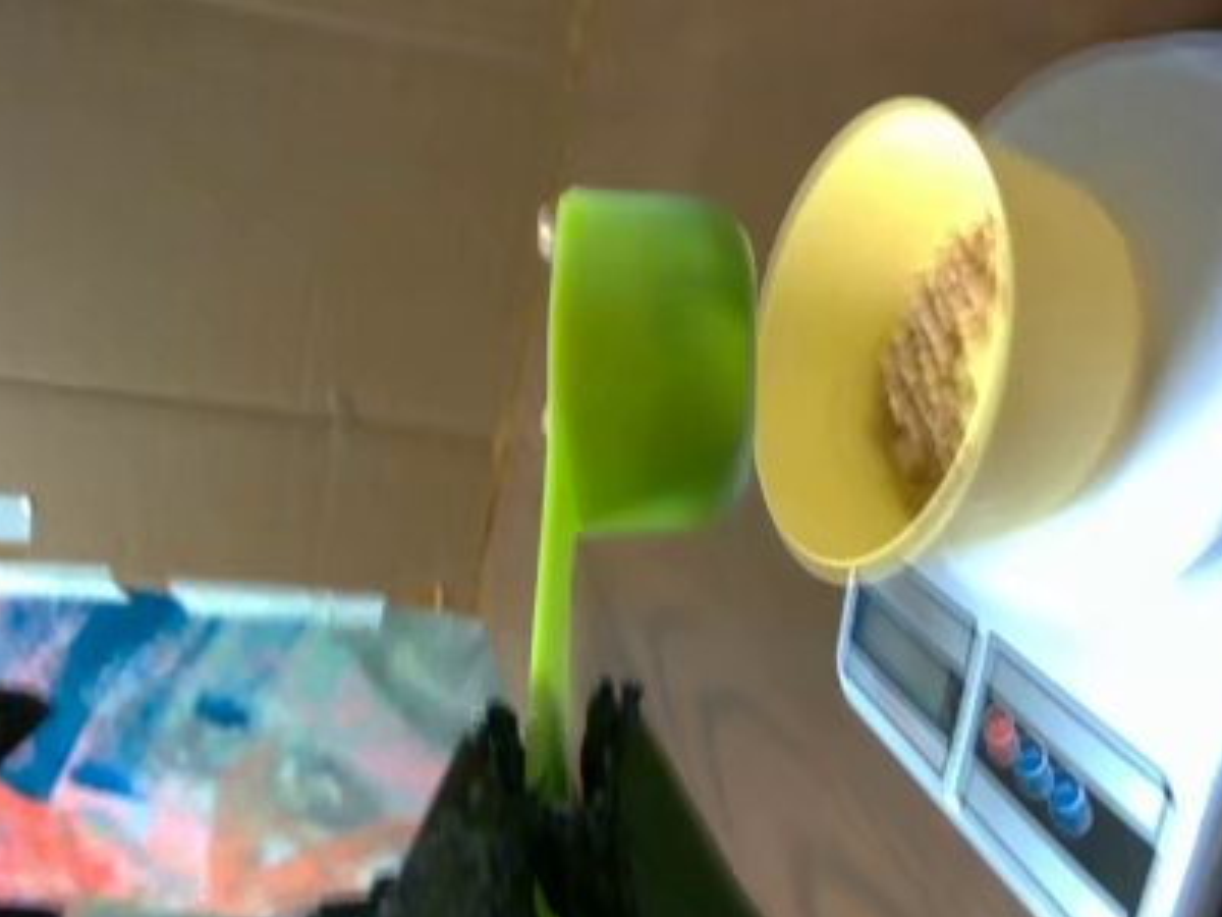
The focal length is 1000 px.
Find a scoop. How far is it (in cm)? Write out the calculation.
Location: (649, 249)
Edges: (544, 491), (734, 500)
Span in the image = √((734 − 544)² + (500 − 491)²) = 190 px
Actual span ≈ 2.1 cm
Distance = focal length × actual span / span in the image = 1000 × 2.1 / 190 = 11.1 cm
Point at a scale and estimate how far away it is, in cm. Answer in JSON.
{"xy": [1082, 661], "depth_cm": 24.6}
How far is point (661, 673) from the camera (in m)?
0.57
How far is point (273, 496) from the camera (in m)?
1.05
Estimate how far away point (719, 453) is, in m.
0.11
